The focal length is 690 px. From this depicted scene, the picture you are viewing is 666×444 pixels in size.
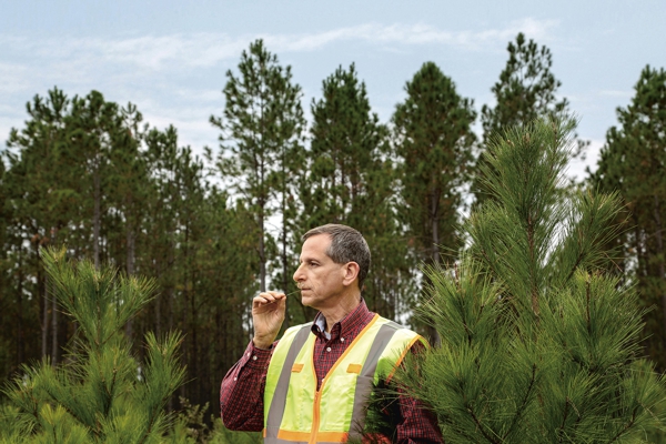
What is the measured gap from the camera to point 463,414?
218 centimetres

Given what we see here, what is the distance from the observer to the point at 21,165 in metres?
28.3

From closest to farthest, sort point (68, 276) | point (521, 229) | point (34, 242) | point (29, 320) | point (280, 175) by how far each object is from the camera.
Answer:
point (521, 229) → point (68, 276) → point (280, 175) → point (34, 242) → point (29, 320)

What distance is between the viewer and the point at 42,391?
12.1ft

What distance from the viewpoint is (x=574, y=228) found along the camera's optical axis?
273 cm

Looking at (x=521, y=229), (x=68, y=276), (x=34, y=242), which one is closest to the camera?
(x=521, y=229)

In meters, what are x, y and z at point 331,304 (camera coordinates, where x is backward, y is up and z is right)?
(-2.89, -0.34, -0.01)

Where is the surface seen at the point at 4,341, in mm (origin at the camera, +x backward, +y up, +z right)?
(-30859, -5321, -14628)

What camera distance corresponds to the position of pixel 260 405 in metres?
3.07

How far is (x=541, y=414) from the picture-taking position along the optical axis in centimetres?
228

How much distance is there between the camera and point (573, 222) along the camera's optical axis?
2738mm

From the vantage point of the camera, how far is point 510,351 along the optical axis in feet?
7.58

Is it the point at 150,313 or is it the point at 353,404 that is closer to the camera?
the point at 353,404

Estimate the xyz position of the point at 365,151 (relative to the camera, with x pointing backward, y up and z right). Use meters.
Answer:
(-21.75, 2.22, 1.03)

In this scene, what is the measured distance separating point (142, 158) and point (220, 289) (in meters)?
8.39

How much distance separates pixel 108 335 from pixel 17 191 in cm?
2705

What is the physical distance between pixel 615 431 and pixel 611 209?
890 millimetres

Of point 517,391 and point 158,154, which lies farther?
point 158,154

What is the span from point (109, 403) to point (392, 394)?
5.56ft

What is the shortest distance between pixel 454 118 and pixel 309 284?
18763 mm

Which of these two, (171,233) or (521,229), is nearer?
(521,229)

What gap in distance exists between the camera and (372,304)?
90.9 ft

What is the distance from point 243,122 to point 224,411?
19802 mm
